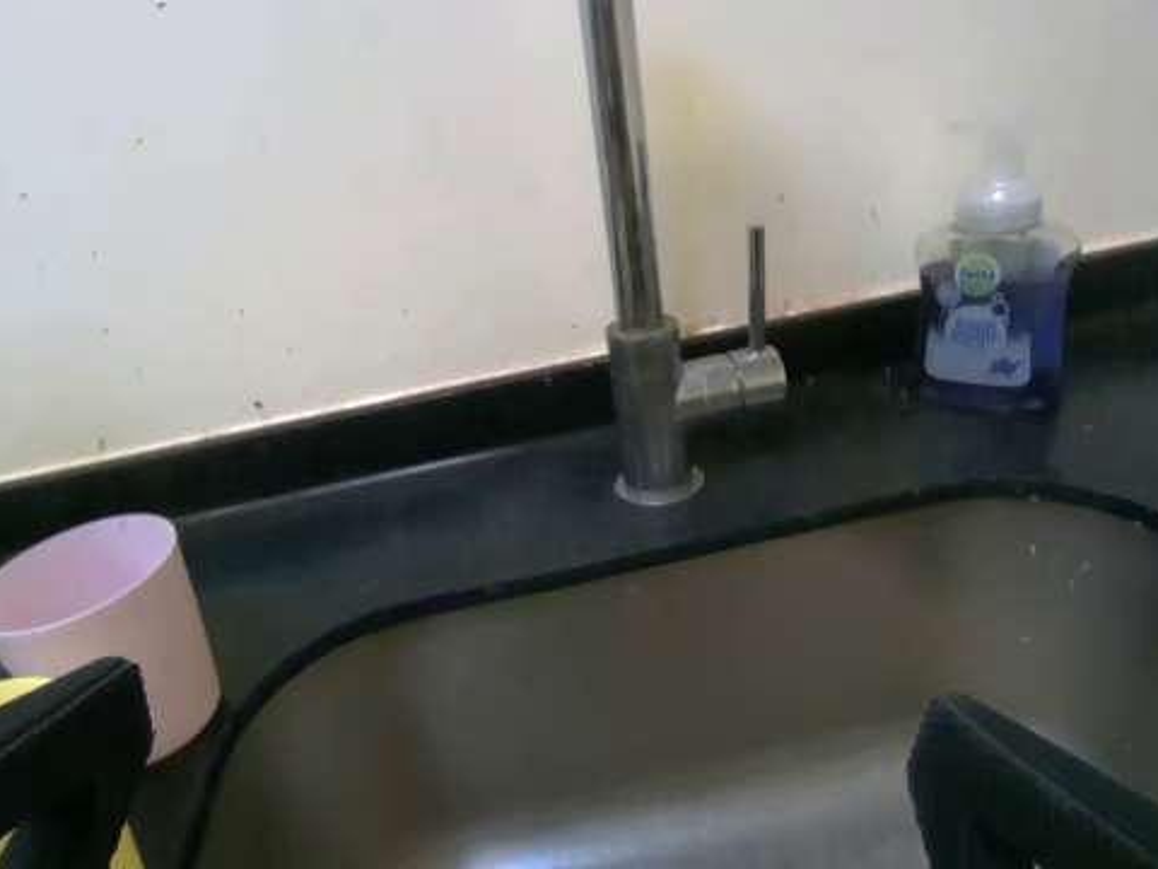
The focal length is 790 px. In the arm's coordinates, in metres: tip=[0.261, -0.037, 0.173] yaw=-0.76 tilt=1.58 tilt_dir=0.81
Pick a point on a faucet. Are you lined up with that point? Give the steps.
Faucet: pixel (633, 242)
Where the gripper would land, going straight down: below the image
Error right in the image ≈ 0.037 m
Error up in the image ≈ 0.305 m
Image right, in the arm's axes = (cos(yaw), sin(yaw)) = (cos(-0.76), sin(-0.76)) = (0.725, -0.689)
Image up, in the arm's axes = (-sin(yaw), cos(yaw)) = (0.689, 0.725)
Move = error right × image right + error up × image up = 0.037 × (0.725, -0.689) + 0.305 × (0.689, 0.725) = (0.237, 0.196) m
Target = tip + move = (0.261, -0.037) + (0.237, 0.196) = (0.498, 0.159) m
Distance to move = √(0.237² + 0.196²) = 0.308 m
Lined up (within 0.02 m)? 0.308 ≥ 0.02, so no
